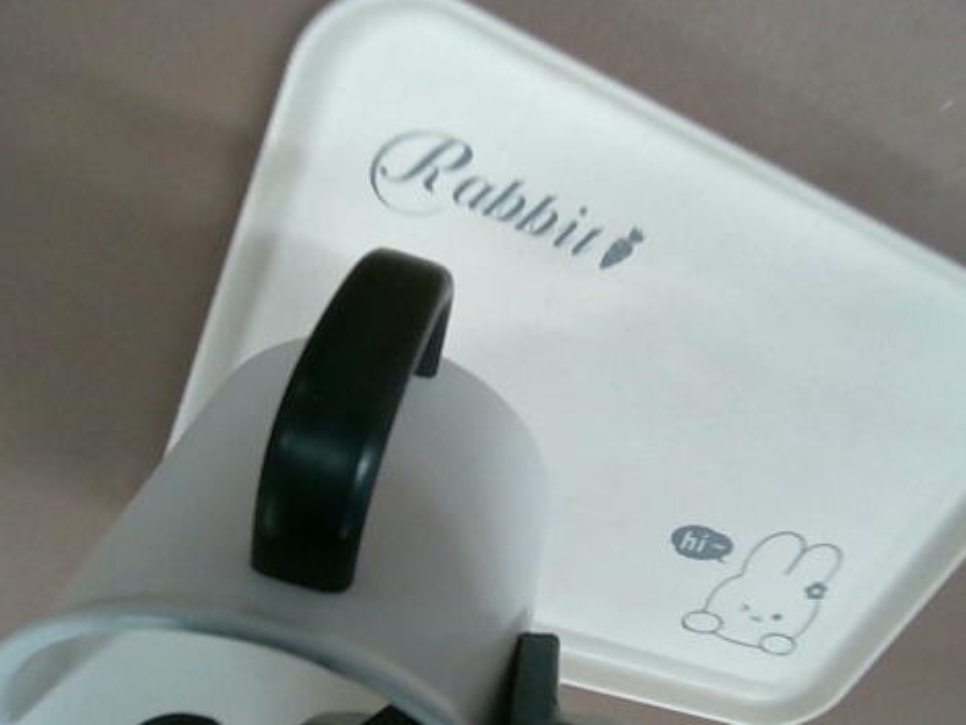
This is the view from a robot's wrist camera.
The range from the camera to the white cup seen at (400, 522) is 0.132m.
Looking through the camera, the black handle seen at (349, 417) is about 0.112m away.
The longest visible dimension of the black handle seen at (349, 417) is 0.057m.
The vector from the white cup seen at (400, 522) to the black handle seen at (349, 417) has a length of 0.027m.
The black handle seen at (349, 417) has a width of 0.016m.
